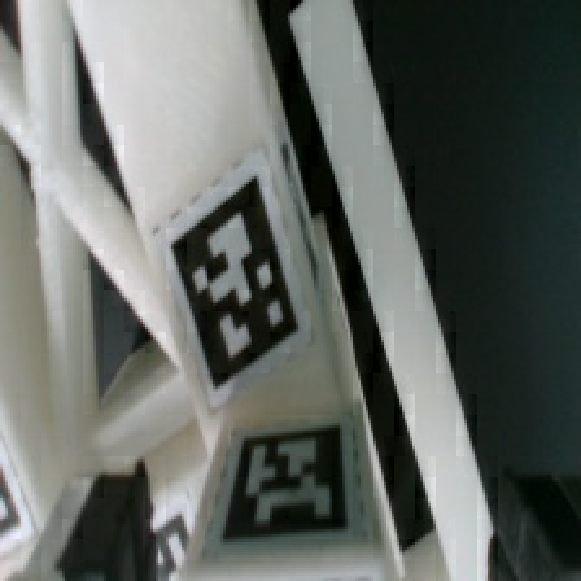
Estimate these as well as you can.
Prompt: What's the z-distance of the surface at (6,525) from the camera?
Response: 9.4 cm

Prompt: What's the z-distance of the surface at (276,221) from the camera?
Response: 8.1 cm

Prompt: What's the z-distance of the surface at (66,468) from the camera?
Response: 9.7 cm

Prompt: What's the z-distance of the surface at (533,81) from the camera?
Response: 15.5 cm

